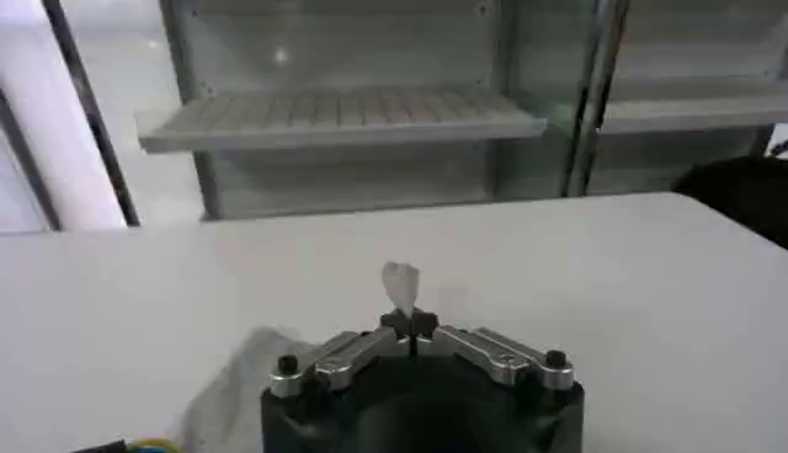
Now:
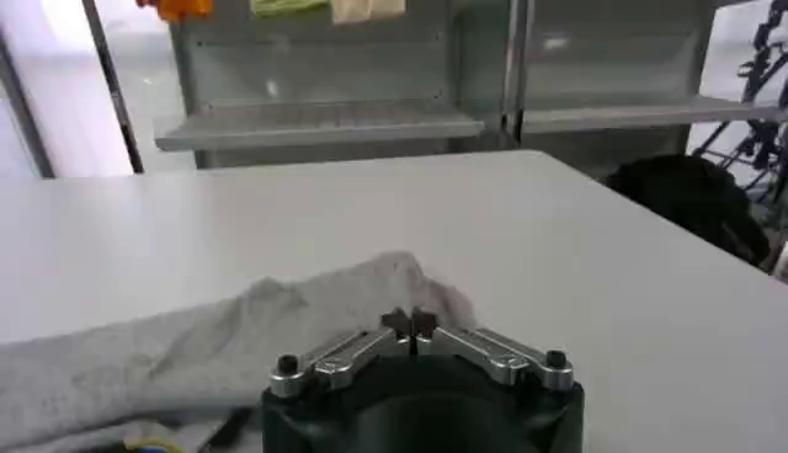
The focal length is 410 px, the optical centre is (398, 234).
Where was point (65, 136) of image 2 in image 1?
[45, 121]
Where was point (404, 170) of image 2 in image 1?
[500, 237]
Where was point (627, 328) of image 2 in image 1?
out of view
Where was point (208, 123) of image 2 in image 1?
[206, 117]
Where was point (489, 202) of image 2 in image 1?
[688, 338]
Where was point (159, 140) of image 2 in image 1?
[145, 140]
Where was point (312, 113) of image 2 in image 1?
[332, 103]
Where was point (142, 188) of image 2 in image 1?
[80, 273]
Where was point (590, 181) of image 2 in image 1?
out of view
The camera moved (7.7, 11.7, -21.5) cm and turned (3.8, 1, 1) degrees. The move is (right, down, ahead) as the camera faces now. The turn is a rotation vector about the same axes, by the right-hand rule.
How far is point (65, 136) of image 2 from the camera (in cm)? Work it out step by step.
Same point in image 1: (45, 121)
Lens distortion: small
Without the rotation = (45, 121) rotated by (-3.8, -1, -1) degrees = (36, 154)
Parallax in x = 36 - 65 = -29 px
Pixels from centre = 36 - 398 = -362 px
Depth = (focal length · move right - pixels from centre · move ahead) / parallax = (410 · 7.7 - (-362) · (-21.5)) / (-29) = (3157 - 7783) / (-29) = -4626 / (-29) = 159.5 cm
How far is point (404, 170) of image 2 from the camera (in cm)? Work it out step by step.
Same point in image 1: (500, 237)
Lens distortion: small
Without the rotation = (500, 237) rotated by (-3.8, -1, -1) degrees = (493, 262)
Parallax in y = 262 - 170 = 92 px
Pixels from centre = 262 - 234 = 28 px
Depth = (focal length · move down - pixels from centre · move ahead) / parallax = (410 · 11.7 - 28 · (-21.5)) / 92 = (4797 - (-602)) / 92 = 5399 / 92 = 58.7 cm
